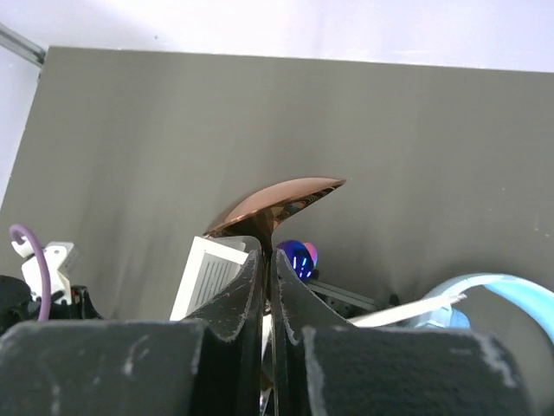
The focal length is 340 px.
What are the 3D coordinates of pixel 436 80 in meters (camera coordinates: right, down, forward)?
(0.206, -0.169, 0.434)

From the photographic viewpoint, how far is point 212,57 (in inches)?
21.36

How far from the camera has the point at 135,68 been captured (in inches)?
23.13

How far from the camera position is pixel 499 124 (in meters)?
0.405

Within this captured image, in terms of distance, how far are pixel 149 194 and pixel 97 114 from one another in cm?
19.4

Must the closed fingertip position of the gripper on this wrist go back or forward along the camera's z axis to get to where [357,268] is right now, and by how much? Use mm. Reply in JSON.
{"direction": "forward", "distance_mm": 283}

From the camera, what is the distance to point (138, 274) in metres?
0.527

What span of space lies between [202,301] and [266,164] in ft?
0.692

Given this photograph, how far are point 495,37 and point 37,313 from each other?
0.583 meters

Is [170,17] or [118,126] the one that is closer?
[170,17]

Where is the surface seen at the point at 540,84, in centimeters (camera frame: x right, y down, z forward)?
(31.3, -15.0, 39.8)

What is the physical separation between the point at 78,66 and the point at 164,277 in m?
0.440

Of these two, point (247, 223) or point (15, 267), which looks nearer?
point (247, 223)

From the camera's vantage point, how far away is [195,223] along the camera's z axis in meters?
0.510

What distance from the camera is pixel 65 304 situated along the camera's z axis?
0.412m

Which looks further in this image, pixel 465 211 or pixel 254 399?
pixel 465 211

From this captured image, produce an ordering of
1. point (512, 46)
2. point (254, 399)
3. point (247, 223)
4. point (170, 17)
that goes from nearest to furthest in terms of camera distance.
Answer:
point (254, 399)
point (247, 223)
point (512, 46)
point (170, 17)

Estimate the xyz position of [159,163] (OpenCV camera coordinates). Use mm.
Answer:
(-188, -76, 544)

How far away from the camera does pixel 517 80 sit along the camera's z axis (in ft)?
1.333

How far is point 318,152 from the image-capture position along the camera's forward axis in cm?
46.8

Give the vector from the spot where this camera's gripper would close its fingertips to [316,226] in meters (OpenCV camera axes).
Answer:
(0.056, 0.001, 0.306)

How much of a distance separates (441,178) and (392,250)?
108mm

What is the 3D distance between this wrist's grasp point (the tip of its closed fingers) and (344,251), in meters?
0.306

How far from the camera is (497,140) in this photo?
0.404 m

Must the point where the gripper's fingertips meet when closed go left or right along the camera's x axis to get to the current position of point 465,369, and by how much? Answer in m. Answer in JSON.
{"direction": "right", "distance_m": 0.021}

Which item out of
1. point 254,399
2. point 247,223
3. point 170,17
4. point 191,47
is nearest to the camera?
point 254,399

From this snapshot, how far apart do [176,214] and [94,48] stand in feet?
1.227
